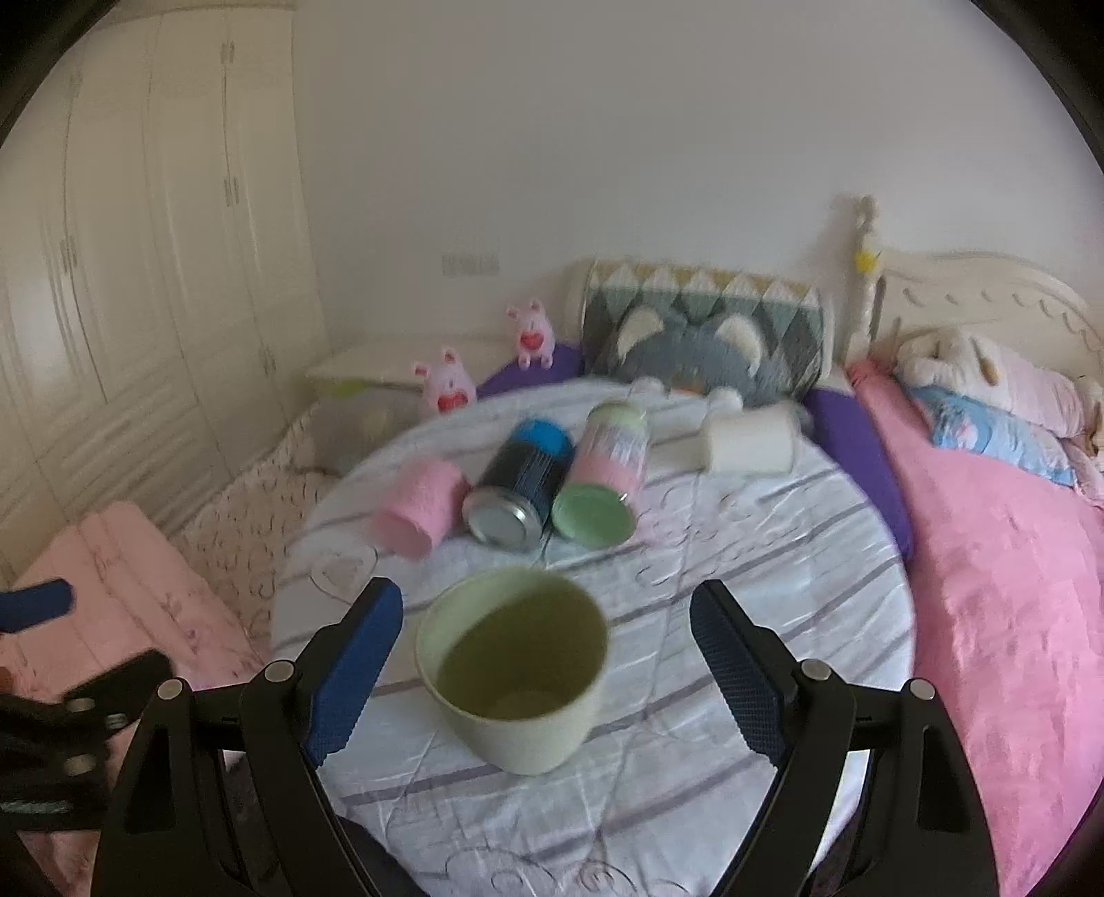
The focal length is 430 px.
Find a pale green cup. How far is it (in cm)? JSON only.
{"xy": [511, 646], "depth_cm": 21.2}
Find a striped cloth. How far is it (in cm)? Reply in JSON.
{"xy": [657, 802], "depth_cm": 16.5}
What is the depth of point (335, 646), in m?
0.08
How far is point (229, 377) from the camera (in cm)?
146.4
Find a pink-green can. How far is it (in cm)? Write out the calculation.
Location: (592, 509)
Opposite edges: (570, 469), (642, 480)
Size in pixels = √((642 - 570)² + (480 - 469)²) = 73 px
Real size ≈ 5.7 cm
Depth = focal length × real size / size in pixels = 430 × 5.7 / 73 = 33.6 cm
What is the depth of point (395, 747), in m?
0.20
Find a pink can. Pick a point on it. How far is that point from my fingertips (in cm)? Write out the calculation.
Where the fingertips would meet: pixel (547, 591), depth ≈ 12.9 cm
Pink can: pixel (419, 509), depth ≈ 31.1 cm
Forward = object depth - fingertip depth = 31.1 - 12.9 = 18.2 cm
Right of the fingertips ≈ -9.4 cm
Down from the fingertips ≈ -0.9 cm
Straight-line distance = √(forward² + right² + down²) = √(18.2² + (-9.4)² + (-0.9)²) = 20.5 cm
